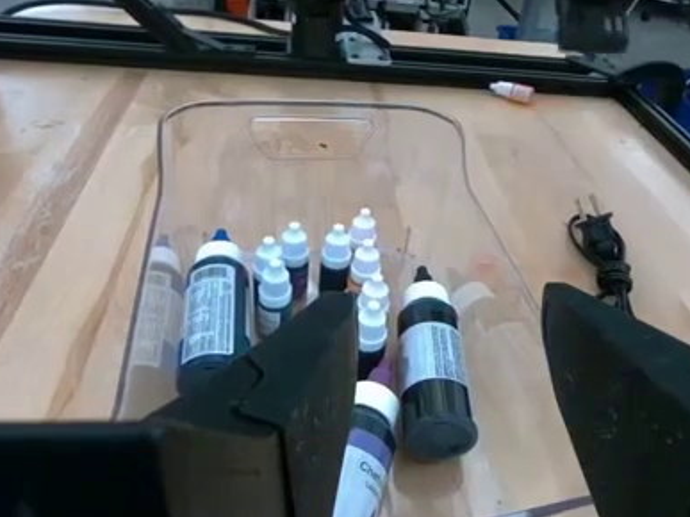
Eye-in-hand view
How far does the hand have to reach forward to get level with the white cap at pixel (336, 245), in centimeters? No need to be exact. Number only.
20
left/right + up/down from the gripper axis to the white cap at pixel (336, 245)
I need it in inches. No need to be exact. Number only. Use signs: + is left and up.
2, -3
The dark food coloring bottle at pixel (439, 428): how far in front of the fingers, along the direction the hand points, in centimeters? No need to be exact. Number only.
10
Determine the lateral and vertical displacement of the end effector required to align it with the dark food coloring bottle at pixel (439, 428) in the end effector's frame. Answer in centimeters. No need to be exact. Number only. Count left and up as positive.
-1, -12
